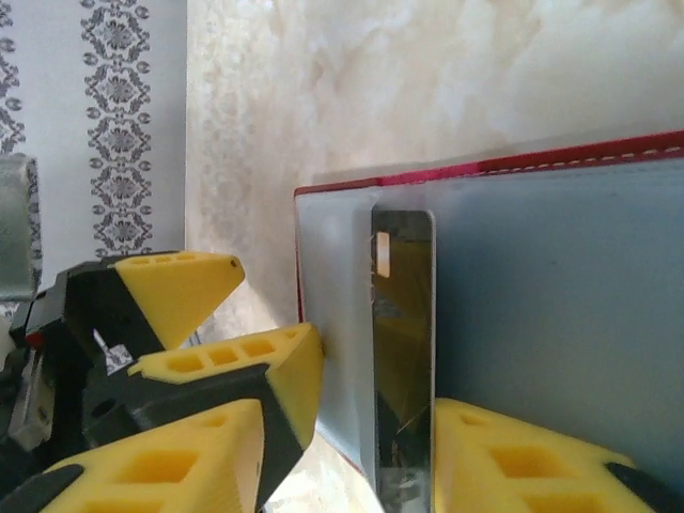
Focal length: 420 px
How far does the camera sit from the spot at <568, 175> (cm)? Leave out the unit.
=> 7.3
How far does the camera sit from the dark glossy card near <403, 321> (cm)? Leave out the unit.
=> 10.2
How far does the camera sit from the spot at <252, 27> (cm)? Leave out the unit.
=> 25.2
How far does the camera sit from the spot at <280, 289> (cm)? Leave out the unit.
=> 22.7
